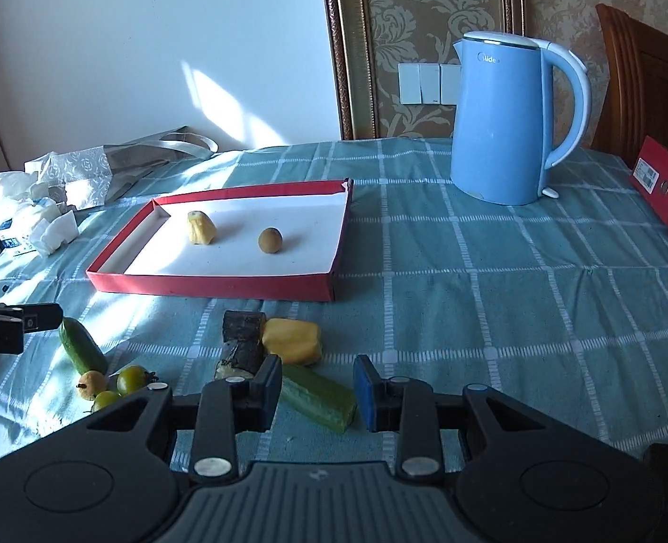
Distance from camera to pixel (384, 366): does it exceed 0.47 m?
no
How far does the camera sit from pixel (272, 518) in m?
0.04 m
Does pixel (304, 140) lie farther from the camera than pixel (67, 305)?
yes
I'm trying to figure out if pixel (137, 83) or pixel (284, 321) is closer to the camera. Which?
pixel (284, 321)
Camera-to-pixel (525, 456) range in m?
0.05 m
